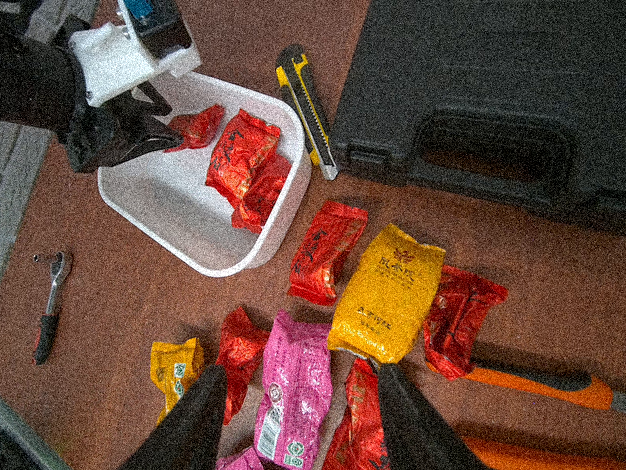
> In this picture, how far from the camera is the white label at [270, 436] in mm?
Roughly 223 millimeters.
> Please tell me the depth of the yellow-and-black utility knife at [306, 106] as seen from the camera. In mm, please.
Roughly 288 millimeters.
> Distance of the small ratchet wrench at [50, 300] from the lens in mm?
Roughly 372 millimeters.
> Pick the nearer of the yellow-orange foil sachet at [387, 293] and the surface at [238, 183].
The yellow-orange foil sachet at [387, 293].
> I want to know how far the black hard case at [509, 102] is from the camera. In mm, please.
Roughly 179 millimeters.
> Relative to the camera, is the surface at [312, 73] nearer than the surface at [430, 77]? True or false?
False.
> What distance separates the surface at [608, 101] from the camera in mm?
Roughly 164 millimeters.
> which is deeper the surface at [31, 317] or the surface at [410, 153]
The surface at [31, 317].
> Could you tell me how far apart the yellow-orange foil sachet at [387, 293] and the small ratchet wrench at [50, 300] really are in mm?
Roughly 474 millimeters.
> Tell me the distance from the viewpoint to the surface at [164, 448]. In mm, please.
Roughly 60 millimeters.
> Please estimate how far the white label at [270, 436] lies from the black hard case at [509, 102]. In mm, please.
Roughly 297 millimeters.
